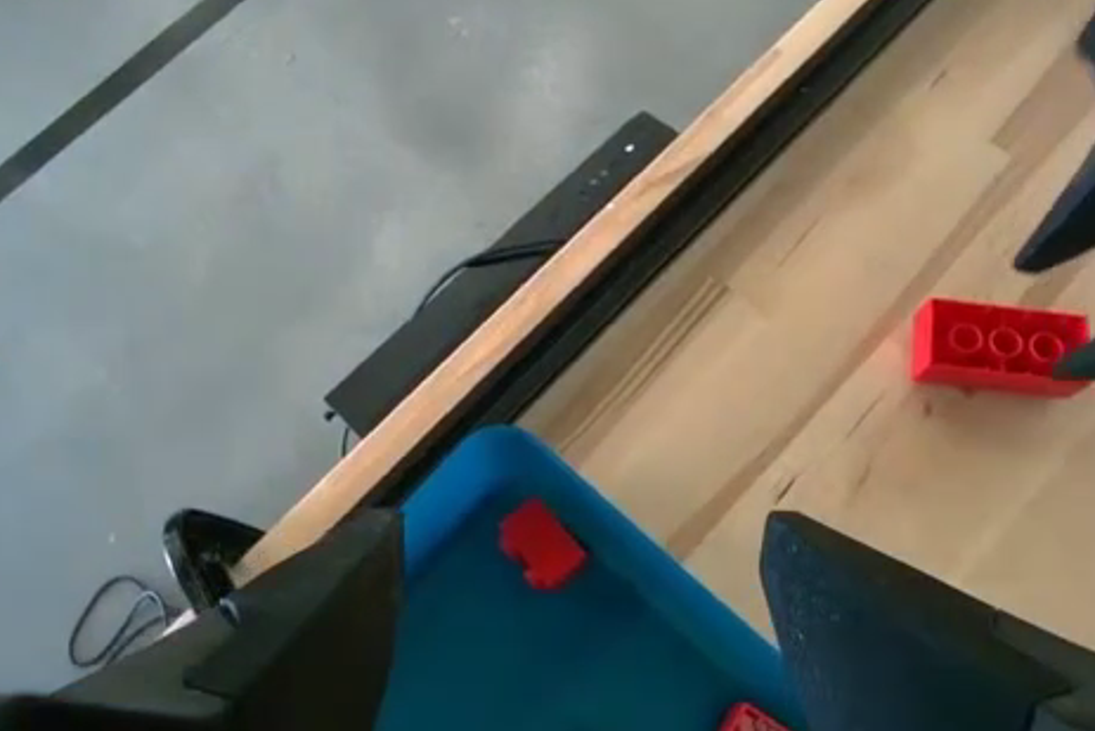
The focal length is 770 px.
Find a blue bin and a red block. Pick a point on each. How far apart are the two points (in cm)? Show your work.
Blue bin: at (604, 668), depth ≈ 31.6 cm
Red block: at (987, 346), depth ≈ 32.2 cm
Difference across the image ≈ 21.1 cm
Depth difference = 32.2 − 31.6 = 0.6 cm
Distance = √(difference across the image² + depth difference²) = √(21.1² + 0.6²) = 21.1 cm
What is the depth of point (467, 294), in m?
0.951
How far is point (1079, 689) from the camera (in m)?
0.061
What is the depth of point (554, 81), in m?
1.475
